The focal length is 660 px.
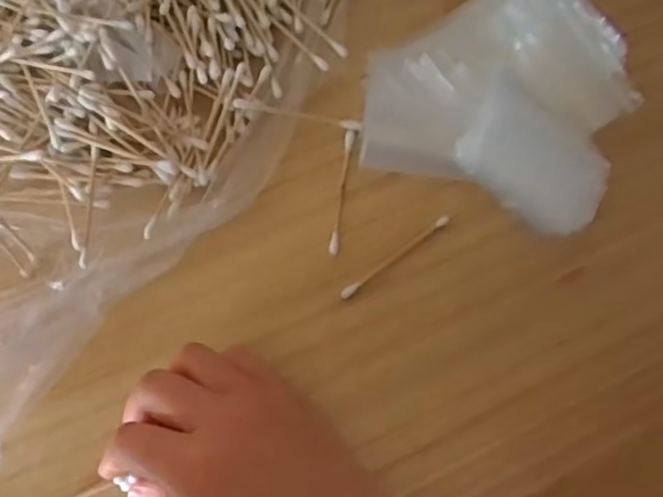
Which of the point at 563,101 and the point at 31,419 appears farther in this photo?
the point at 563,101

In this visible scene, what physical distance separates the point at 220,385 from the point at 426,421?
0.107m

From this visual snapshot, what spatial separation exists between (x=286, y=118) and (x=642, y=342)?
223mm

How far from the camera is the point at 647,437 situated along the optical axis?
32.7 cm

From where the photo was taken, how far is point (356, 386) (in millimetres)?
331

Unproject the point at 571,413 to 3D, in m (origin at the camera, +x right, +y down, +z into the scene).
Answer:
(0.121, 0.083, 0.332)

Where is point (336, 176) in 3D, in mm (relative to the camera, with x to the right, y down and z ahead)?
(3, -40, 363)

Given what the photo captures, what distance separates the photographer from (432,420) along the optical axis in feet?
1.074

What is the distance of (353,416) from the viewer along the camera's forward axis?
32.5 cm

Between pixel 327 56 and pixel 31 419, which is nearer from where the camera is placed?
pixel 31 419

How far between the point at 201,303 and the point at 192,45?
0.144 meters

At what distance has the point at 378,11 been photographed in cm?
39.6

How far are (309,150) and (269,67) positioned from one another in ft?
0.168

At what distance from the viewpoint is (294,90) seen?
37.1cm

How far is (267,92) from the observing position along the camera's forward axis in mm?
364

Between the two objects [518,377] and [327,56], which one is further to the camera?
[327,56]

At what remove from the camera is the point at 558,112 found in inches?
13.96

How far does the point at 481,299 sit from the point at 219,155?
0.524 ft

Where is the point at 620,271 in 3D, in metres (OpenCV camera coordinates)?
(0.155, 0.013, 0.353)

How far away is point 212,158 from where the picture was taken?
35.5 cm

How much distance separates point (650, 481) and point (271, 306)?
8.09 inches
